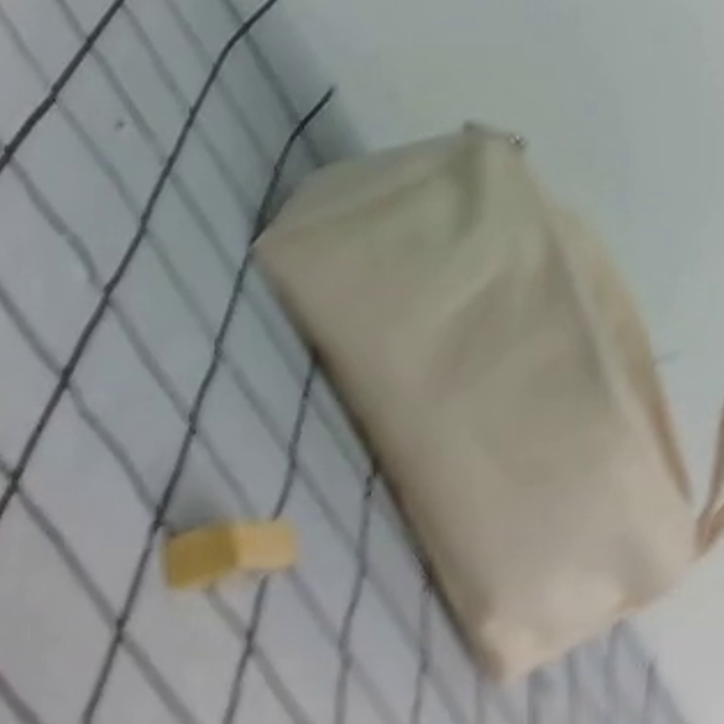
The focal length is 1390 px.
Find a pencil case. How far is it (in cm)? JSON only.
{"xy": [487, 393], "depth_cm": 49.9}
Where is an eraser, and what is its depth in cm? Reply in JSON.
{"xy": [231, 554], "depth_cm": 37.7}
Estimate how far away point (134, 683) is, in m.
0.344
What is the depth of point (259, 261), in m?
0.515
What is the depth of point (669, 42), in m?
0.618
